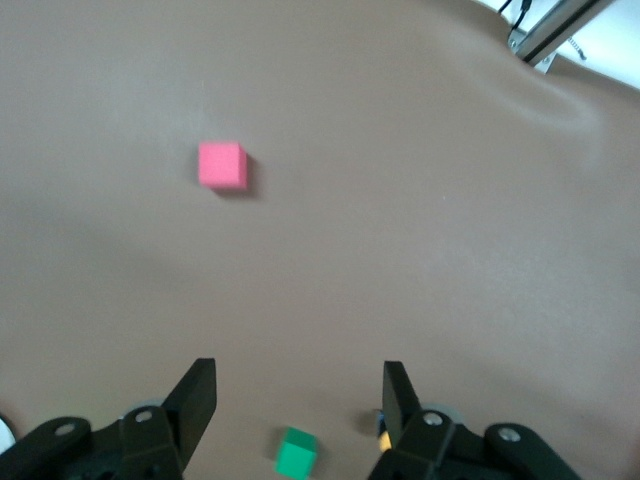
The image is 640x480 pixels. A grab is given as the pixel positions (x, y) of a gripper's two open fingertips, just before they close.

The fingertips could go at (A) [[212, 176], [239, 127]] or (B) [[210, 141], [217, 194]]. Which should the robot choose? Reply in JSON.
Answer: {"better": "B", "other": "finger_hits_object"}

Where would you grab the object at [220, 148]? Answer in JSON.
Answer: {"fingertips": [[230, 140], [232, 194]]}

